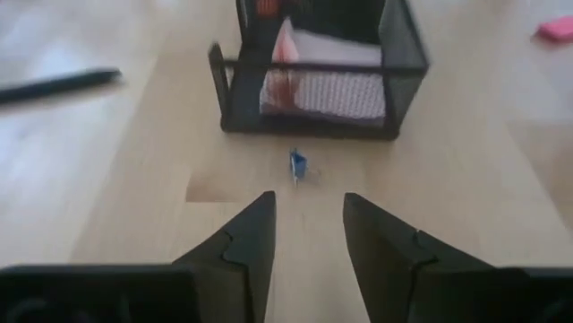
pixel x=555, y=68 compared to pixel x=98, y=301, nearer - pixel x=98, y=301
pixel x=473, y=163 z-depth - 0.160 metres
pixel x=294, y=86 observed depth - 0.161 metres
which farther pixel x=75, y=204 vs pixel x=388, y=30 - pixel x=388, y=30
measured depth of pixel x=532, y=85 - 0.199 metres
